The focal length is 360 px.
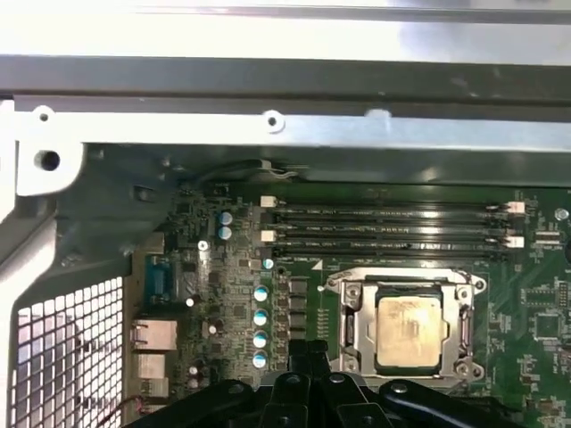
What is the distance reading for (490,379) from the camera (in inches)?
8.82

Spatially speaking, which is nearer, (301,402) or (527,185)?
(301,402)

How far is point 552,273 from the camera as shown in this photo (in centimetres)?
22.4

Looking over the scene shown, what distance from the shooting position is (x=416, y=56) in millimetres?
251

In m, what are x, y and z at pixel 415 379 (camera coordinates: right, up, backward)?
(0.081, -0.099, -0.216)

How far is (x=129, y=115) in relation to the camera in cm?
7.6

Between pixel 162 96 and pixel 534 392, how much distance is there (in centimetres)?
27.5

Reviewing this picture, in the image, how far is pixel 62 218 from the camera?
9.6cm

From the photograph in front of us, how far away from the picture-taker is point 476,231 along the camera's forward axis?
221 mm

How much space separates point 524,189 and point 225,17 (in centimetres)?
23.1

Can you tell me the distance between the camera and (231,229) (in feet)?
0.738

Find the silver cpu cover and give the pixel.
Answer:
(353, 323)

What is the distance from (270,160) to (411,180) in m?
0.093

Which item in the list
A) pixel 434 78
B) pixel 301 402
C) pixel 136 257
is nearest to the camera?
pixel 434 78

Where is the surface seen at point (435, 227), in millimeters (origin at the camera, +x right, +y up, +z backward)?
(96, -6, -222)

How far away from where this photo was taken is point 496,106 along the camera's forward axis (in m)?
0.076

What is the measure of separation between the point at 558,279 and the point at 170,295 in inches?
9.74
